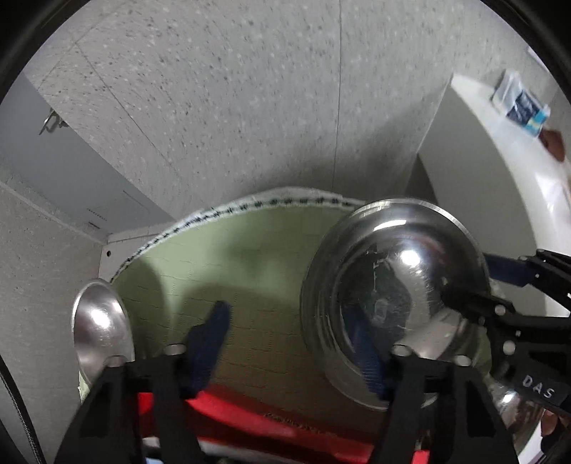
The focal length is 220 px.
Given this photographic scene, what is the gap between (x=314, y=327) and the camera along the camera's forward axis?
16.6 cm

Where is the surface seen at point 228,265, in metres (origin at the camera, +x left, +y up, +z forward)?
(0.067, -0.019, 0.242)

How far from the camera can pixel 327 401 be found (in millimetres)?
183

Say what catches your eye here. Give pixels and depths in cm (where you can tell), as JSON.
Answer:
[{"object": "red rack", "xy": [250, 418]}, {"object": "green mat", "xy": [250, 271], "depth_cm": 23.6}, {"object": "large steel bowl", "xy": [393, 300]}, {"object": "smaller steel dish", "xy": [100, 328]}, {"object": "blue-and-white packet", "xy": [521, 104]}, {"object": "white cabinet", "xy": [500, 171]}]

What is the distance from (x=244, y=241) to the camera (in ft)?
0.813

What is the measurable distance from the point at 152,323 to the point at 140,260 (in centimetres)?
8.9

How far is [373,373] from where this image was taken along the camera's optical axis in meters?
0.073

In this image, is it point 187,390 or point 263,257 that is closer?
point 187,390

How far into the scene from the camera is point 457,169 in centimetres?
45.4

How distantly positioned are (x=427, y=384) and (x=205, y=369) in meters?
0.088

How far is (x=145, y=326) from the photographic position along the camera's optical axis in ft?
0.762

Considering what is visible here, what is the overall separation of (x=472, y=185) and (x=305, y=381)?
60.5 cm

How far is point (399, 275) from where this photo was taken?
19.4 cm

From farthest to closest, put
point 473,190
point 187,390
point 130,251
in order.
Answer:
point 130,251 > point 473,190 > point 187,390

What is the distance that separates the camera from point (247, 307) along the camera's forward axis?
0.738ft

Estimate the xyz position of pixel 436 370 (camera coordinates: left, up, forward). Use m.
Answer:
(-0.058, -0.048, 0.064)

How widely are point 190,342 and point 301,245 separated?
17.1cm

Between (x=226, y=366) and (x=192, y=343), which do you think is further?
(x=226, y=366)
